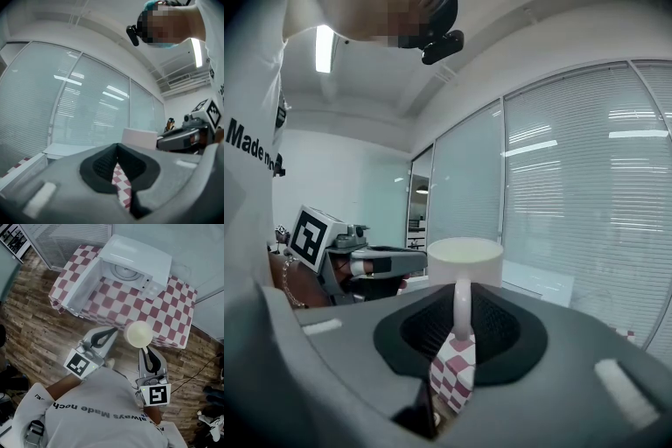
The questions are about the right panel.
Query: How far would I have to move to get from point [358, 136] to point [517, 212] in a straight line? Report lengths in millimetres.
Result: Around 3288 mm, point to point.
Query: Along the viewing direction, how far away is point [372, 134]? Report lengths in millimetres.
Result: I'd say 2403 mm.
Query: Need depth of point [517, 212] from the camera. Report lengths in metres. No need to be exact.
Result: 0.80 m or so.
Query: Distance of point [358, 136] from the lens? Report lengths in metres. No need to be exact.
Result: It's 2.26 m away.
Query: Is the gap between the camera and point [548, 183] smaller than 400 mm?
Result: no
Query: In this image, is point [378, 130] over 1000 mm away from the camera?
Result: yes
